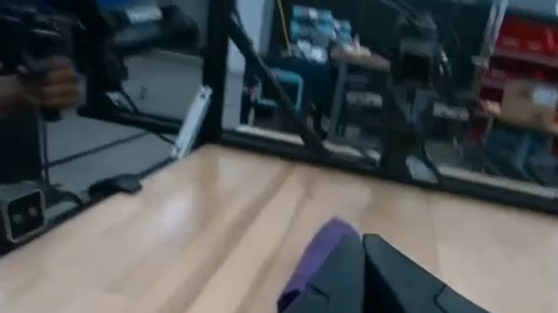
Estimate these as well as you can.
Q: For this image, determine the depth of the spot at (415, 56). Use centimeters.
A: It's 55.1 cm away.
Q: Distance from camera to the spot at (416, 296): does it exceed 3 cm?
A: Yes.
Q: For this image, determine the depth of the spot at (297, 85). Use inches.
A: 102.1 in.
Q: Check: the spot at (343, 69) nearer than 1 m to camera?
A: No.
